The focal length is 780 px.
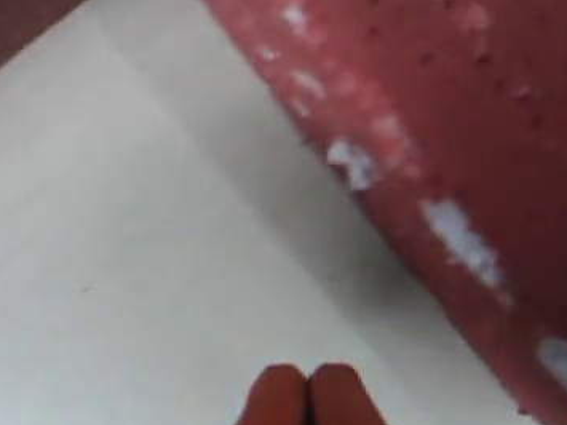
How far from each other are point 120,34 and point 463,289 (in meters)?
0.08

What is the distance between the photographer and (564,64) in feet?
0.37

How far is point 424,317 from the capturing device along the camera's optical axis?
0.540 ft

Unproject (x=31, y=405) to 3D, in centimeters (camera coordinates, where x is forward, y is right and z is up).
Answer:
(15.2, -4.8, -3.7)

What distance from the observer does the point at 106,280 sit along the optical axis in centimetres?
15.3

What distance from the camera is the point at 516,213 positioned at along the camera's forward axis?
114 millimetres

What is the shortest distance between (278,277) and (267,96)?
1.43 inches

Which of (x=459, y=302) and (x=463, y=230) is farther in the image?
(x=459, y=302)

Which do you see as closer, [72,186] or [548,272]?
[548,272]

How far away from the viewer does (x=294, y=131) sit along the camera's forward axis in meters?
0.16

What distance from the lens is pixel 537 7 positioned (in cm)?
11.3

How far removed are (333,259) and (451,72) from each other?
5.9cm

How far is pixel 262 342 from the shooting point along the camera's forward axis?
0.16 metres

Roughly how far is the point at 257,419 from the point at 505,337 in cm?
5.1

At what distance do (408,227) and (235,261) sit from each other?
0.132 ft

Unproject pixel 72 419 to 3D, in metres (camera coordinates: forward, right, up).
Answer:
(0.153, -0.041, -0.040)

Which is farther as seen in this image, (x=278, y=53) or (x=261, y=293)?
(x=261, y=293)

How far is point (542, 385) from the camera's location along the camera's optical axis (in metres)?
0.13

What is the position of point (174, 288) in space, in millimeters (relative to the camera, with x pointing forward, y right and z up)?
(155, -21, -15)

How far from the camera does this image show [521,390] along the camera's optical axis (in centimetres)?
15.2

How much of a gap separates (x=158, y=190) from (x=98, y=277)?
2.0 centimetres
